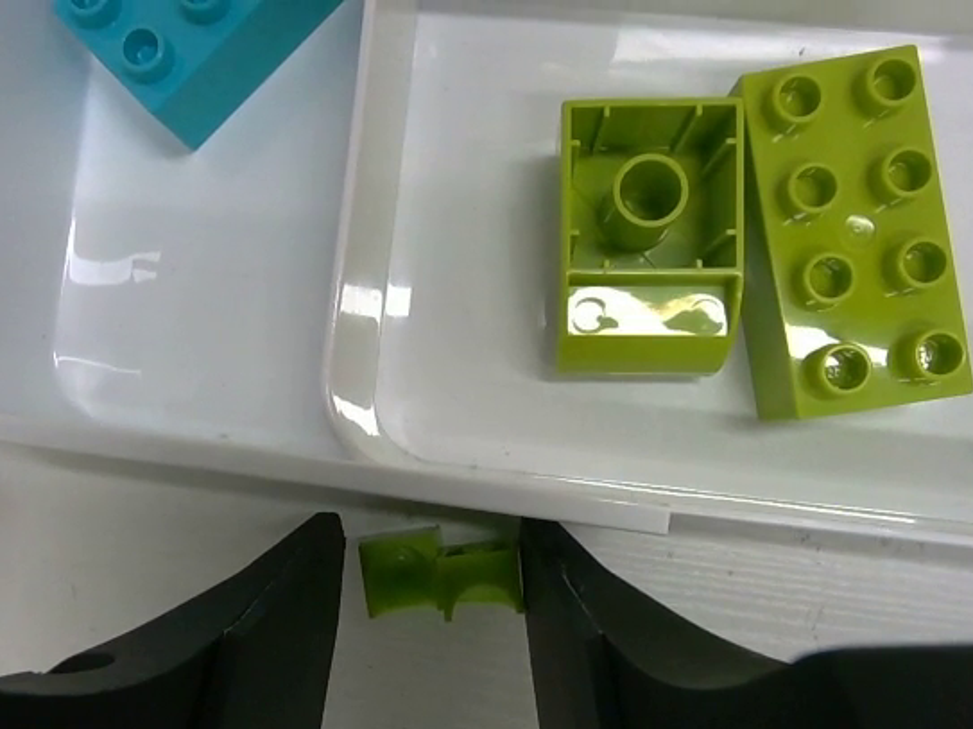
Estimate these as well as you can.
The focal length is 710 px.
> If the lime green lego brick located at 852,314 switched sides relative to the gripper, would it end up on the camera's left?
Yes.
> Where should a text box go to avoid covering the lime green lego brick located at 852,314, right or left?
Left.
